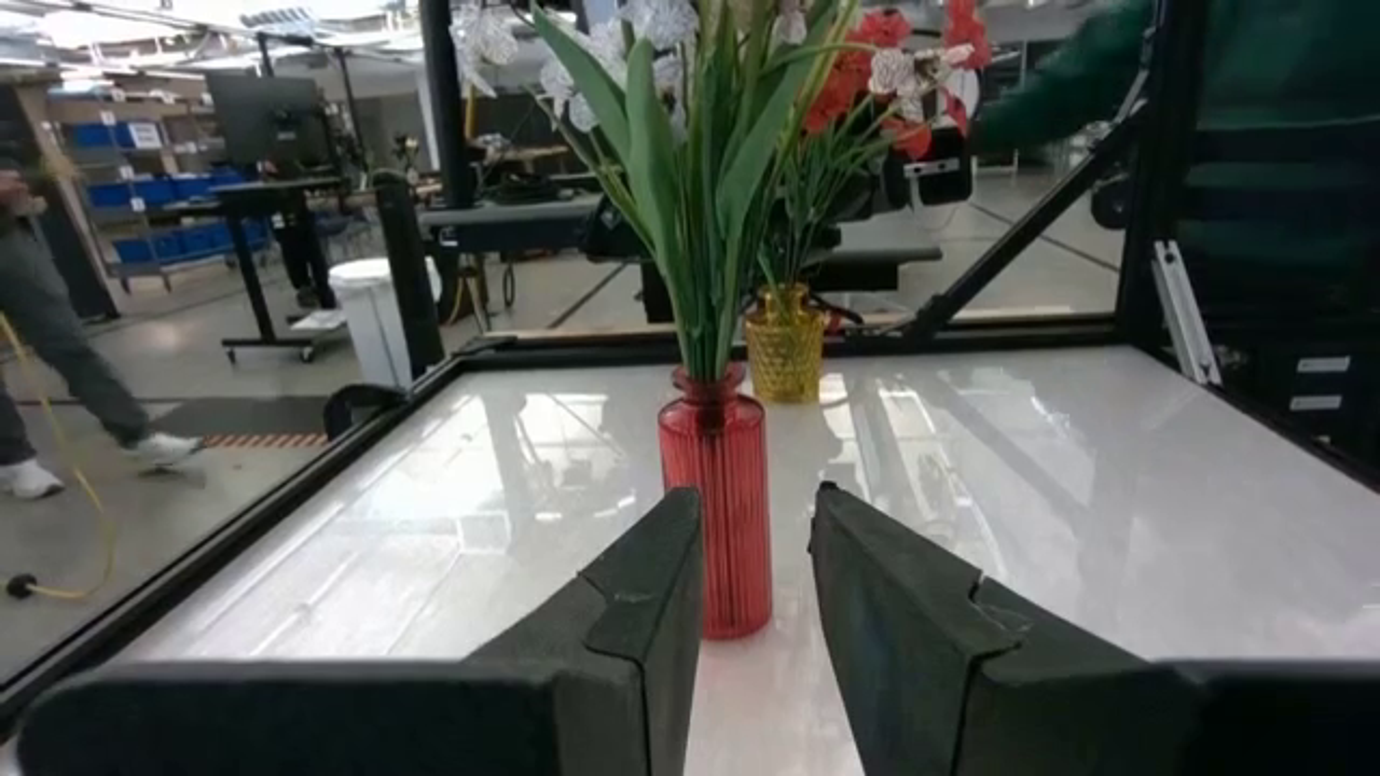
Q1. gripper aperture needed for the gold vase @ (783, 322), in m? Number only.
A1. 0.062

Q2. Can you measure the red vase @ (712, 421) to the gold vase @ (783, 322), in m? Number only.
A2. 0.307

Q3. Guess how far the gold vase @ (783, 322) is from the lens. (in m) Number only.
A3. 0.602

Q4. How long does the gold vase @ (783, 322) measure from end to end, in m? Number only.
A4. 0.097

